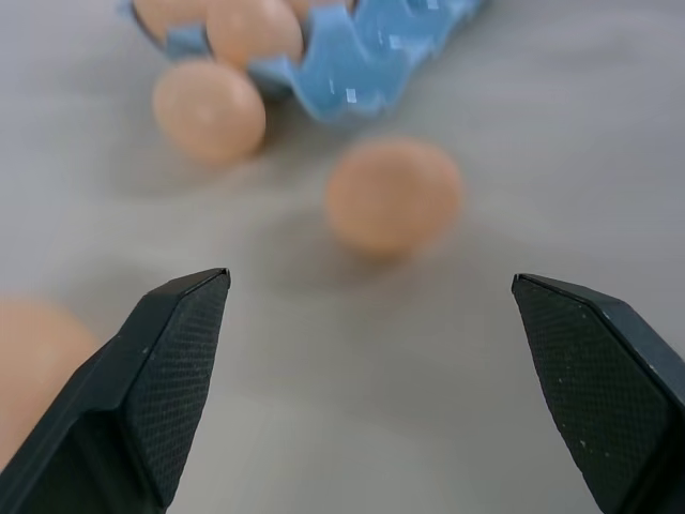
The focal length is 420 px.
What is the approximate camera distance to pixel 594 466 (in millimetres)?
71

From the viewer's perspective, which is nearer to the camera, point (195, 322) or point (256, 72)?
point (195, 322)

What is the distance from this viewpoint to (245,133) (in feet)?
0.547

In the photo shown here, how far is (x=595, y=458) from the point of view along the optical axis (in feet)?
0.231

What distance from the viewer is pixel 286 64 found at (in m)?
0.180

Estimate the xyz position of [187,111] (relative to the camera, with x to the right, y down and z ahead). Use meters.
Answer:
(-0.059, -0.056, 0.161)

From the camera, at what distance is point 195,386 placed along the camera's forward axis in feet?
0.256

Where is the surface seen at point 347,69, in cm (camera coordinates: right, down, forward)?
(0.2, -8.7, 19.2)

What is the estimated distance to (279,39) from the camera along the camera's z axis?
7.16 inches

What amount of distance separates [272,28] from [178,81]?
0.049m

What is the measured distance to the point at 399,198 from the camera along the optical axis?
13.4cm

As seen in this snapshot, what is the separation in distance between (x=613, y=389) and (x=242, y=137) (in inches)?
5.80

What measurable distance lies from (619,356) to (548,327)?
21mm

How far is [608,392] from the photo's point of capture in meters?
0.068

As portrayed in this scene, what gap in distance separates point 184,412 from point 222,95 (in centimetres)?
12.7

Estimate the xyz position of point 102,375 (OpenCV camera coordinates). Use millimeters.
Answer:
(-34, 17, 60)

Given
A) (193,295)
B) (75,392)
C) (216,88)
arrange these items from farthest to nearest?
(216,88) → (193,295) → (75,392)

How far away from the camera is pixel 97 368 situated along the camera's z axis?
0.200ft

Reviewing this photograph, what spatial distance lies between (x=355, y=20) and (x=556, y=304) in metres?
0.177

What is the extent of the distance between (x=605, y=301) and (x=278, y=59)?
0.529ft

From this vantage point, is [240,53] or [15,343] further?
[240,53]

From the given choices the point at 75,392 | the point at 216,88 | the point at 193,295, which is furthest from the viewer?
the point at 216,88

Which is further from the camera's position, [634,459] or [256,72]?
[256,72]
